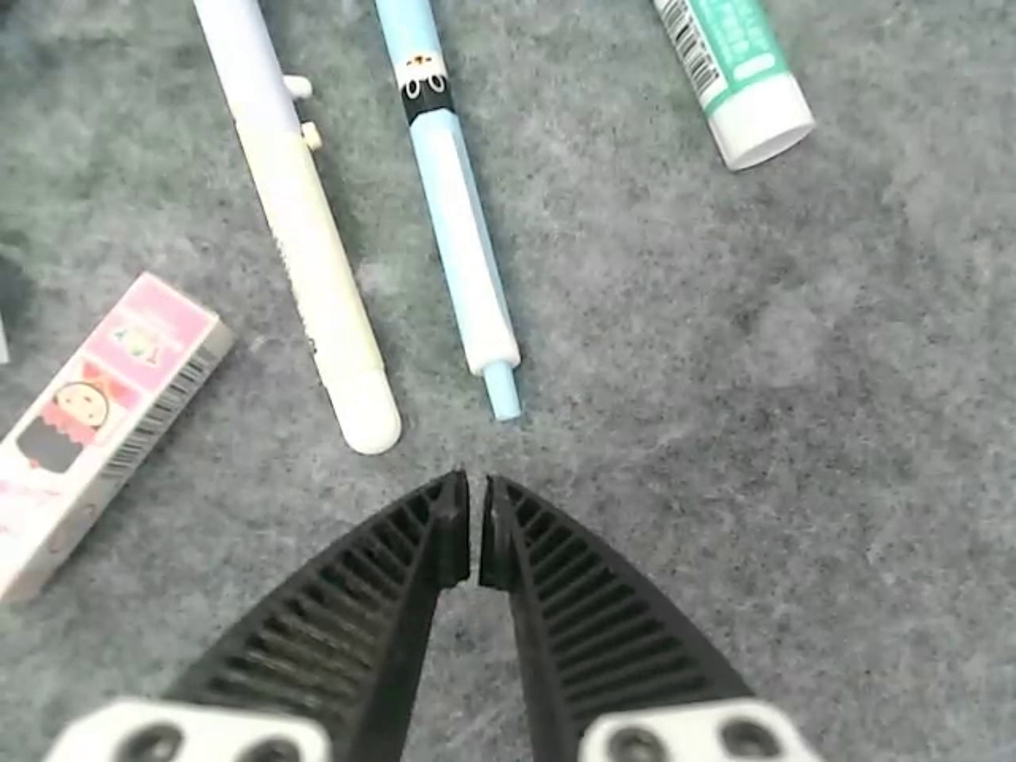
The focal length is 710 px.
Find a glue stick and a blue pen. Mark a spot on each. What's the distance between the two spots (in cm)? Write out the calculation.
Glue stick: pixel (732, 64), depth ≈ 15.2 cm
Blue pen: pixel (451, 205), depth ≈ 14.4 cm
Offset across the image ≈ 6.7 cm
Depth offset = 15.2 − 14.4 = 0.8 cm
Straight-line distance = √(offset across the image² + depth offset²) = √(6.7² + 0.8²) = 6.7 cm
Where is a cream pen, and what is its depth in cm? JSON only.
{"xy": [302, 238], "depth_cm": 13.8}
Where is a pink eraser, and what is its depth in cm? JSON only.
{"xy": [97, 421], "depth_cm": 12.0}
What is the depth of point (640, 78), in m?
0.166
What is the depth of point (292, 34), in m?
0.154
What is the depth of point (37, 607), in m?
0.129
